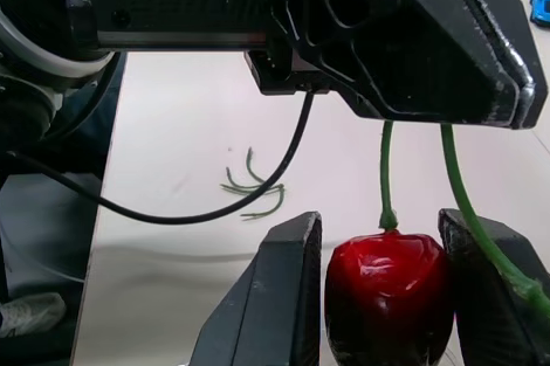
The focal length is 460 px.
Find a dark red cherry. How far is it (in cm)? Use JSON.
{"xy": [387, 312], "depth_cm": 7.5}
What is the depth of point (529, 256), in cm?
7.3
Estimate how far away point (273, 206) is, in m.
0.358
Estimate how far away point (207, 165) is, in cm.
39.2
